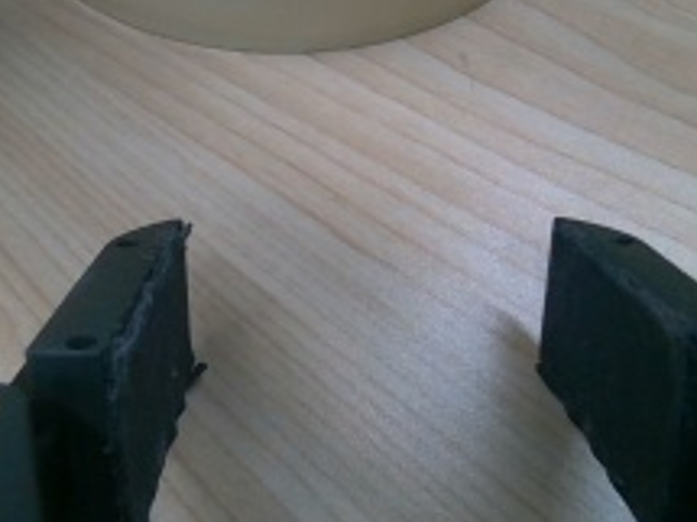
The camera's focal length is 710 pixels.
- nearer item, pixel (147, 244) vs pixel (351, 377): pixel (147, 244)
- sensor-to-pixel (666, 400) distance: 7.0cm
- viewer distance to pixel (607, 494): 10.3cm
